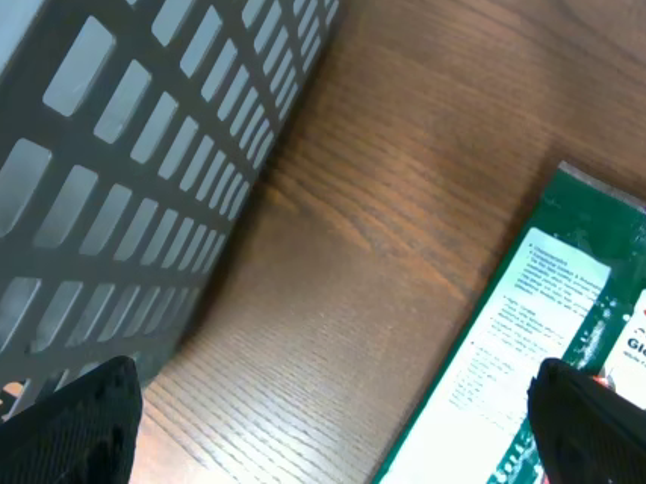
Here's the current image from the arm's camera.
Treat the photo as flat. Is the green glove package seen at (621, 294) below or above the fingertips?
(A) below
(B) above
B
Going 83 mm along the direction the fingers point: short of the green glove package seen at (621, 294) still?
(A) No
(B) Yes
B
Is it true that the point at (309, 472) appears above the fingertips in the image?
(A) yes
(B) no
B
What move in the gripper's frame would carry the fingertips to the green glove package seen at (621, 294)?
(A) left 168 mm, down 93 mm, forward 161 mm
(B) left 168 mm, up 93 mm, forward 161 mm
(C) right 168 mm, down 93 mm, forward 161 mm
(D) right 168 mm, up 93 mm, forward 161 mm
C
